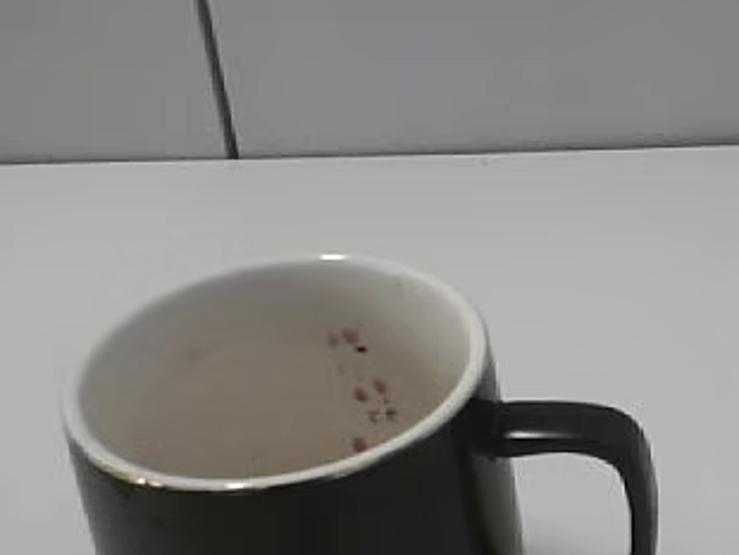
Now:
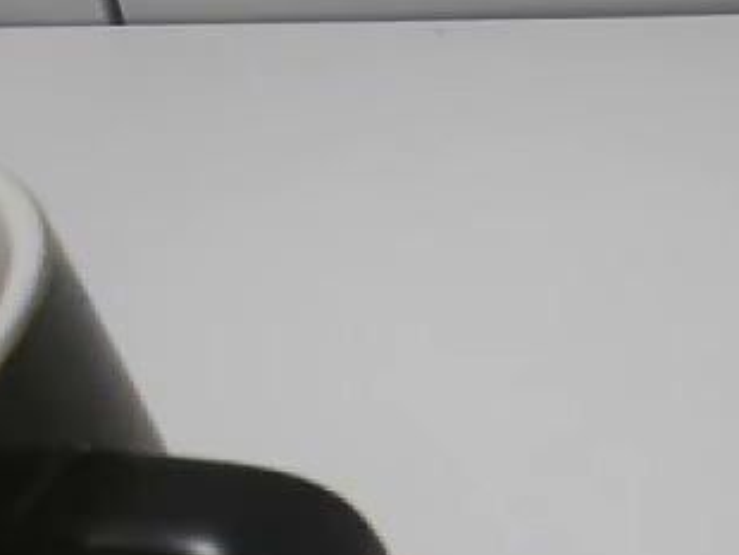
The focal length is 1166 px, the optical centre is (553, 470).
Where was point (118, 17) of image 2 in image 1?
[234, 152]
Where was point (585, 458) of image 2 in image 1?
[658, 441]
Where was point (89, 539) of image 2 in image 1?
[525, 440]
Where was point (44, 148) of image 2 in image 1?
[217, 251]
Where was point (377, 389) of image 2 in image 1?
hidden
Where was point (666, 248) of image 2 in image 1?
[682, 311]
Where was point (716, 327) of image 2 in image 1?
[725, 359]
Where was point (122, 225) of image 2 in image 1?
hidden
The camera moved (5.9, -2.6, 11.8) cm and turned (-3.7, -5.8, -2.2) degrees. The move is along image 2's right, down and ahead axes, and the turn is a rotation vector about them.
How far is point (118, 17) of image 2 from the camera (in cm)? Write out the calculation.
Match in image 1: (234, 152)
Lens distortion: small
With the camera's turn undone = (234, 152) rotated by (3.7, 5.8, 2.2) degrees = (367, 68)
Parallax in x = 367 - 118 = 249 px
Pixels from centre = 367 - 553 = -186 px
Depth = (focal length × move right - pixels from centre × move ahead) / parallax = (1166 × 5.9 - (-186) × 11.8) / 249 = (6879.4 - (-2194.8)) / 249 = 9074.2 / 249 = 36.4 cm
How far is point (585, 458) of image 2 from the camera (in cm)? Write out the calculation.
Match in image 1: (658, 441)
Lens distortion: small
With the camera's turn undone = (658, 441) rotated by (3.7, 5.8, 2.2) degrees = (782, 371)
Parallax in x = 782 - 585 = 197 px
Pixels from centre = 782 - 553 = 229 px
Depth = (focal length × move right - pixels from centre × move ahead) / parallax = (1166 × 5.9 - 229 × 11.8) / 197 = (6879.4 - 2702.2) / 197 = 4177.2 / 197 = 21.2 cm
